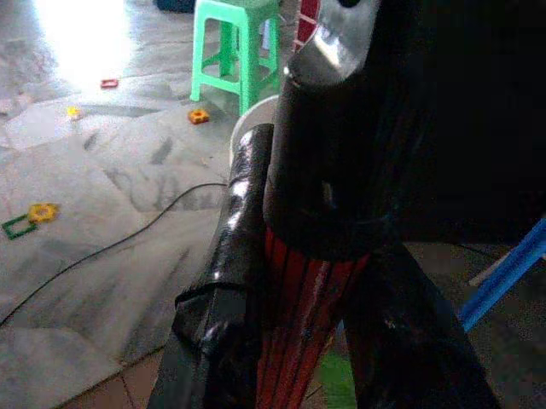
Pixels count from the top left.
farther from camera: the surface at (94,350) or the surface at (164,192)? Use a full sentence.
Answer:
Of the pair the surface at (94,350) and the surface at (164,192), the one farther out is the surface at (164,192).
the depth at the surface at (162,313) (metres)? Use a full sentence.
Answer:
The distance between the lens and the surface at (162,313) is 0.858 m.
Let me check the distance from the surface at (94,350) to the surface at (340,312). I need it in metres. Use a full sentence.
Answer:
Measured in 3D, the distance from the surface at (94,350) to the surface at (340,312) is 0.884 m.
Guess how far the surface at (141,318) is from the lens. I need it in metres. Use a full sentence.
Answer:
The camera sees the surface at (141,318) at a depth of 0.846 m.
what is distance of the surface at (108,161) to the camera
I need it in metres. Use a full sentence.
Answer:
The surface at (108,161) appears at a camera distance of 1.197 m.
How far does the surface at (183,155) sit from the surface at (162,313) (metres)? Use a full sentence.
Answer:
From the surface at (162,313) to the surface at (183,155) it is 0.611 m.
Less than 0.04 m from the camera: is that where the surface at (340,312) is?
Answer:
no
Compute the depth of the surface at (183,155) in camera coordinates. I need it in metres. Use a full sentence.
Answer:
In camera coordinates, the surface at (183,155) has a depth of 1.266 m.
